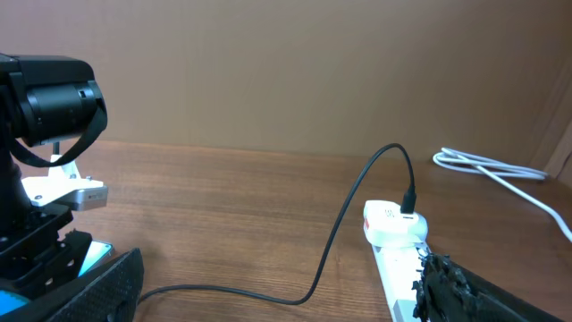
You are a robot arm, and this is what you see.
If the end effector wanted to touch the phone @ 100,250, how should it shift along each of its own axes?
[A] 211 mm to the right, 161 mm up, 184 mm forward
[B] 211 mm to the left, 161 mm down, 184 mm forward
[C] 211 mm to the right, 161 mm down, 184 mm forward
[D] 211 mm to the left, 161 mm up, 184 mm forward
[B] 211 mm to the left, 161 mm down, 184 mm forward
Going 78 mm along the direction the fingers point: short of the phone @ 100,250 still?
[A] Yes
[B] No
[A] Yes
